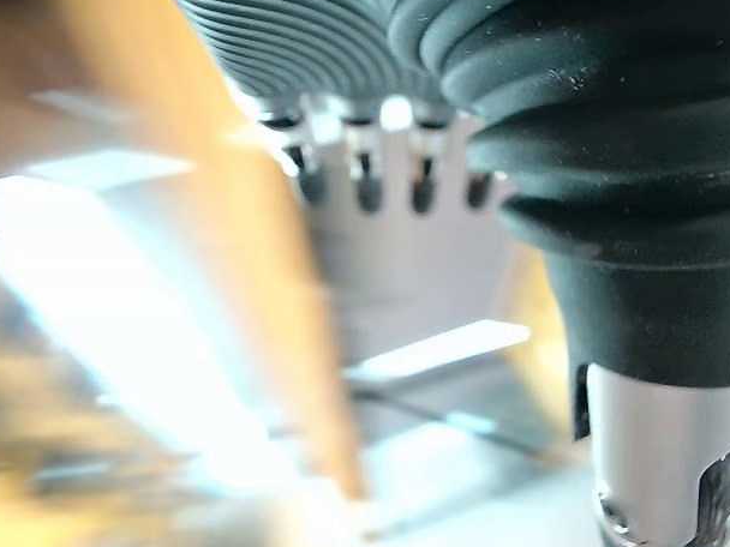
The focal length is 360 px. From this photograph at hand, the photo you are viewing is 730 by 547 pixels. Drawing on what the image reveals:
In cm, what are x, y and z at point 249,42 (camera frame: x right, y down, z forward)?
(-2.3, -4.7, 7.5)

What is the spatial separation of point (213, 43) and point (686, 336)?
10.4 centimetres

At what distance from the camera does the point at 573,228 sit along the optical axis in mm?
59

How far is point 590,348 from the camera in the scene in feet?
0.232

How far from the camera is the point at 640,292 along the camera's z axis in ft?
0.191

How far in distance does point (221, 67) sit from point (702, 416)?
4.81 inches

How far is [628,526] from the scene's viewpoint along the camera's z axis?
85mm

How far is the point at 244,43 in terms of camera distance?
0.246ft

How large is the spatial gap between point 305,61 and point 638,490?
0.123 m

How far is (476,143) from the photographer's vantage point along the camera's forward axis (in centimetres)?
6.4

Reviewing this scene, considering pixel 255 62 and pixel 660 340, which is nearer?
pixel 660 340

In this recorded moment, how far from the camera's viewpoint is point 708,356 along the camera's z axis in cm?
5.8

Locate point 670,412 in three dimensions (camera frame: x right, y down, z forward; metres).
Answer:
(0.058, 0.026, 0.065)

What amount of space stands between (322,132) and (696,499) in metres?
0.135

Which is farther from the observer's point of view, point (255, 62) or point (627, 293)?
point (255, 62)

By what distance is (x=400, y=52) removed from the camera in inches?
2.60

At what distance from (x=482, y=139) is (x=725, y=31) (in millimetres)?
33

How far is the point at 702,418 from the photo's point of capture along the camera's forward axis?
63 millimetres

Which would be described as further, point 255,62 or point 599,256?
point 255,62

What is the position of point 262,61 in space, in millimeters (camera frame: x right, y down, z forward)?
(-22, -46, 81)

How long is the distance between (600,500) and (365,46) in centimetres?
12.3
